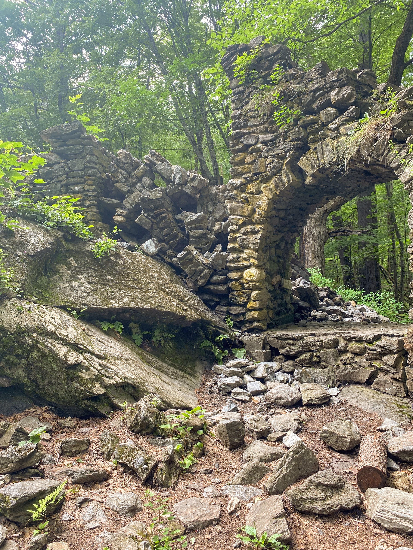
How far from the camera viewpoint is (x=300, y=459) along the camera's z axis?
96.6 inches

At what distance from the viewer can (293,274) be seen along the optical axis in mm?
8531

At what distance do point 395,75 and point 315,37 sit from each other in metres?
2.33

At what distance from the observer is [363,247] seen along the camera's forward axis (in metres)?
11.3

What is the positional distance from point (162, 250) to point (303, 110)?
400cm

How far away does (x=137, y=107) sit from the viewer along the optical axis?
35.9 feet

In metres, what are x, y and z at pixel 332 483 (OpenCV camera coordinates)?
(0.91, 1.52, 2.20)

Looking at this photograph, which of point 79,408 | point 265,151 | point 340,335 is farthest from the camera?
point 265,151

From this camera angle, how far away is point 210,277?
664 centimetres

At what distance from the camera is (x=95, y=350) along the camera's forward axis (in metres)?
3.76

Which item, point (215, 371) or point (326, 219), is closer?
point (215, 371)

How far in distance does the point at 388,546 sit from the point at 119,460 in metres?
1.96

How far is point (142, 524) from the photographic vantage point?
191cm

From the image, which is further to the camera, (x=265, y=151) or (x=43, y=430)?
(x=265, y=151)

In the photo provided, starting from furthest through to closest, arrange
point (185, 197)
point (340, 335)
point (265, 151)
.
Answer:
point (185, 197) > point (265, 151) > point (340, 335)

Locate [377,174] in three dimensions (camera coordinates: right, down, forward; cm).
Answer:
(293, -173, 517)

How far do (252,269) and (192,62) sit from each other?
29.3 feet

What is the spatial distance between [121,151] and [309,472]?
798cm

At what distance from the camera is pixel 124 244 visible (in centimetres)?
652

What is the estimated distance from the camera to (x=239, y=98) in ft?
21.6

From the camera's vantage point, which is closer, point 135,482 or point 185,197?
point 135,482

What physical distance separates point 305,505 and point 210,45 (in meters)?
13.8

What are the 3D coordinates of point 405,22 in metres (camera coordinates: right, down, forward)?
(4.78, -6.09, 7.26)
